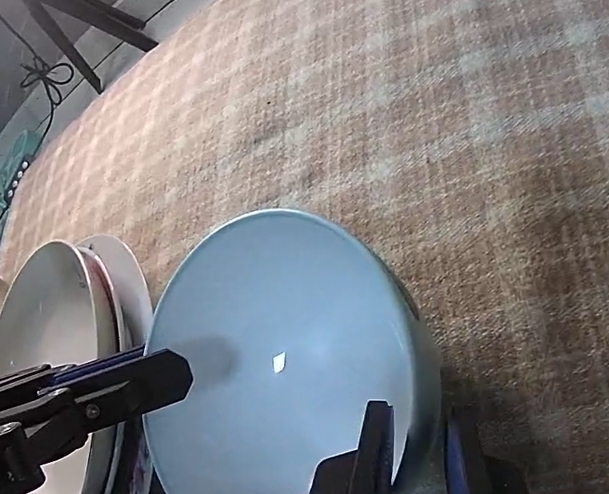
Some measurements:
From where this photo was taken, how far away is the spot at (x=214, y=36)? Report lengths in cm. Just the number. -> 35.1
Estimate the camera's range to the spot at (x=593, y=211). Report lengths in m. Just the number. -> 0.150
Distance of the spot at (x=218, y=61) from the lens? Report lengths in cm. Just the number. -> 32.8
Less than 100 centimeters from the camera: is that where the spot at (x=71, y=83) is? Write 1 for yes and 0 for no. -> 1
